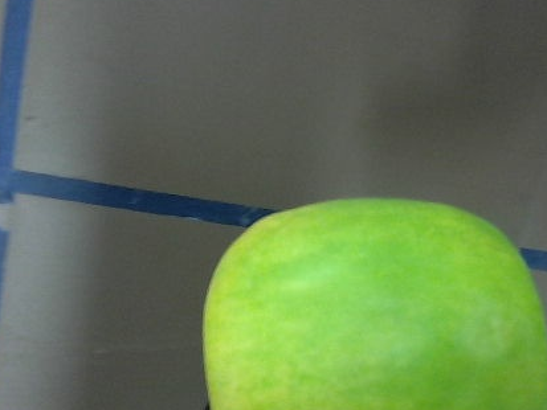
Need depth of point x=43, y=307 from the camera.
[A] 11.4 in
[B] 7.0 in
A
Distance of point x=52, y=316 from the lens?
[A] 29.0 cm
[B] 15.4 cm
A
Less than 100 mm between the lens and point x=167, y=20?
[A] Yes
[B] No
B
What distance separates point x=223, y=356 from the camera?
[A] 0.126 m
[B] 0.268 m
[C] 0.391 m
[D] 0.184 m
A
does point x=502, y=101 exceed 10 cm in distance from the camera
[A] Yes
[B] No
A
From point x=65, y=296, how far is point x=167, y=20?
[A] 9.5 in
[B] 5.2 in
B
